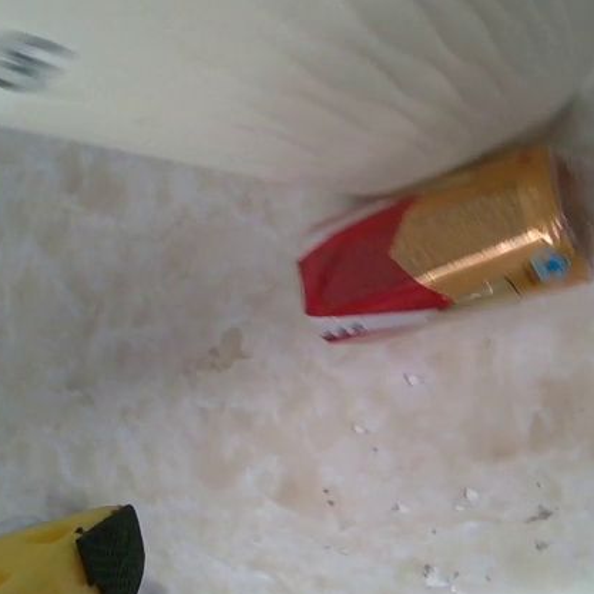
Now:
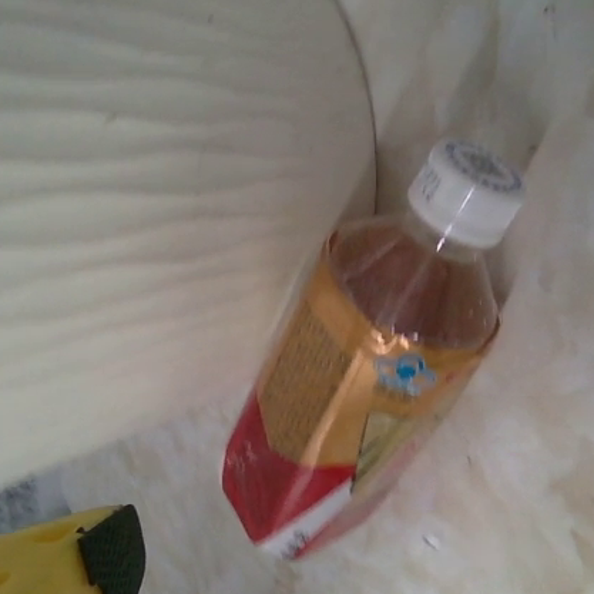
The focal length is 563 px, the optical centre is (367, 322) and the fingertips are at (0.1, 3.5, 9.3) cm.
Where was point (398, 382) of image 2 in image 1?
[540, 267]
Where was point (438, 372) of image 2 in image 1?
[567, 277]
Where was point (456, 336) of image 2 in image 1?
[590, 262]
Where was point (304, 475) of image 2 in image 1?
[409, 288]
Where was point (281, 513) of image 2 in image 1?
[356, 304]
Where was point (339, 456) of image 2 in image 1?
[447, 290]
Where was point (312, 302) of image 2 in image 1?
[522, 185]
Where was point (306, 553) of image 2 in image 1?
[347, 340]
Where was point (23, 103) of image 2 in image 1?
out of view
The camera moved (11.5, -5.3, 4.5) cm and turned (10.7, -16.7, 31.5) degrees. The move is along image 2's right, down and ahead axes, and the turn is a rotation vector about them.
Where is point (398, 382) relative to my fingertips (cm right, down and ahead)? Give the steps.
In image 1: (540, 267)
Lens distortion: small
Corrected for the turn = (540, 267) rotated by (-10.7, 16.7, -31.5) degrees = (695, 228)
Parallax in x = 695 - 398 = 297 px
Pixels from centre = 695 - 367 = 328 px
Depth = (focal length * move right - pixels from centre * move ahead) / parallax = (563 * 11.5 - 328 * 4.5) / 297 = (6474.5 - 1476) / 297 = 4998.5 / 297 = 16.8 cm
Right of the camera = (x - centre x) * depth / focal length = (398 - 367) * 16.8 / 563 = 0.9 cm
Down from the camera = (y - centre y) * depth / focal length = (382 - 322) * 16.8 / 563 = 1.8 cm
Offset = (right, down, depth) - fingertips = (0.9, 1.8, 16.8) - (0.1, 3.5, 9.3) = (0.8, -1.7, 7.5) cm
Between the fingers? no
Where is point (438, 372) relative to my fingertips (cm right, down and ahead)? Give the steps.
In image 1: (567, 277)
Lens distortion: small
Corrected for the turn = (567, 277) rotated by (-10.7, 16.7, -31.5) degrees = (731, 219)
Parallax in x = 731 - 438 = 293 px
Pixels from centre = 731 - 367 = 364 px
Depth = (focal length * move right - pixels from centre * move ahead) / parallax = (563 * 11.5 - 364 * 4.5) / 293 = (6474.5 - 1638) / 293 = 4836.5 / 293 = 16.5 cm
Right of the camera = (x - centre x) * depth / focal length = (438 - 367) * 16.5 / 563 = 2.1 cm
Down from the camera = (y - centre y) * depth / focal length = (372 - 322) * 16.5 / 563 = 1.5 cm
Offset = (right, down, depth) - fingertips = (2.1, 1.5, 16.5) - (0.1, 3.5, 9.3) = (2.0, -2.0, 7.2) cm
Between the fingers? no
